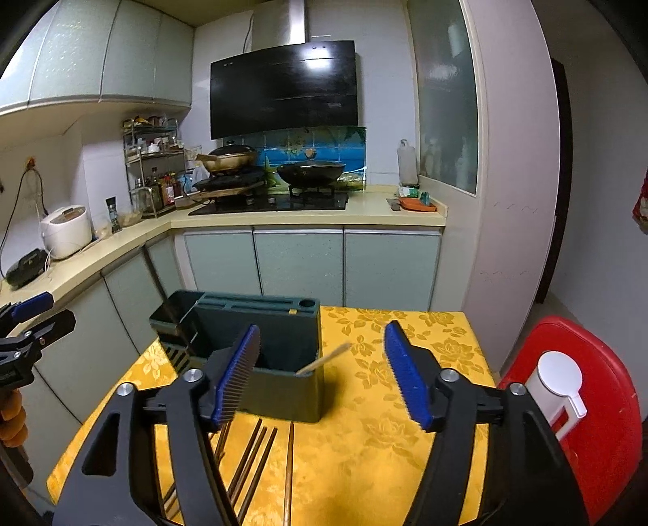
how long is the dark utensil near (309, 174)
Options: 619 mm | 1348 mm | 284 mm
284 mm
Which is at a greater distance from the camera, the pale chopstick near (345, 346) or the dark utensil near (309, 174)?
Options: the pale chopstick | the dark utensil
the dark utensil
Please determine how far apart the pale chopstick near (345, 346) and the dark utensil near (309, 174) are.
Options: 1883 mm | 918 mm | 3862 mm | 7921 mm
918 mm
